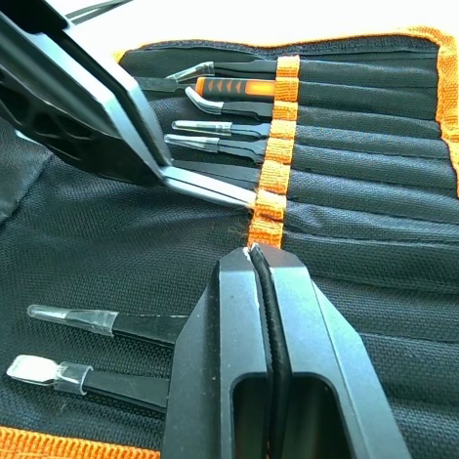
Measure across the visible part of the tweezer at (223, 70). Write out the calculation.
Physical size ≈ 4.8 cm
Opposite edges: (181, 71), (275, 69)
Size in the image = √((275 - 181)² + (71 - 69)²) = 94 px
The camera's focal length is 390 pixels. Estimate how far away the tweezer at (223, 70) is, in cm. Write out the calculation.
Depth = focal length × physical size / size in the image = 390 × 4.8 / 94 = 19.9 cm
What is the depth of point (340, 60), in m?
0.193
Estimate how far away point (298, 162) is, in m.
0.147
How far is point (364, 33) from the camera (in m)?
0.200
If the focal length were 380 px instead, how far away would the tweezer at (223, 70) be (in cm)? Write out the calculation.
Depth = focal length × physical size / size in the image = 380 × 4.8 / 94 = 19.4 cm
